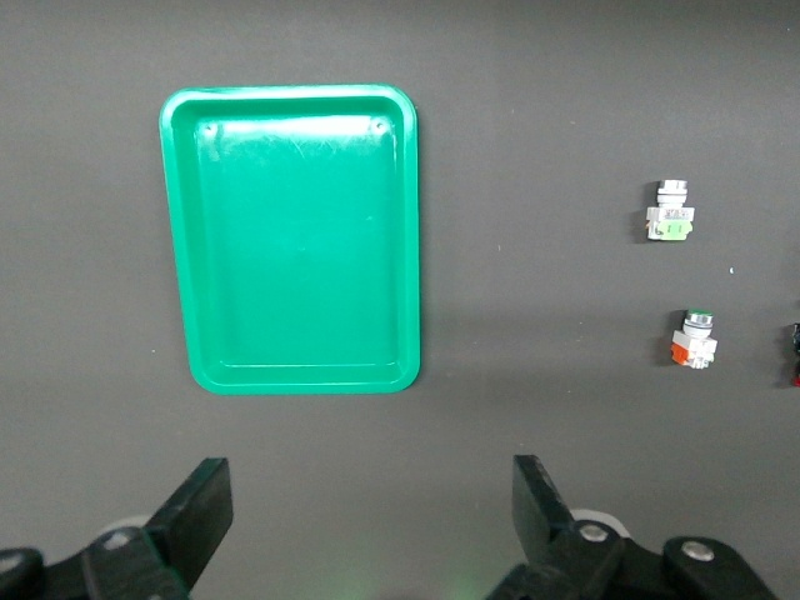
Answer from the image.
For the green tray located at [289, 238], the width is 26.7 cm.
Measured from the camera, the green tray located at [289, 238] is 55.0 cm away.
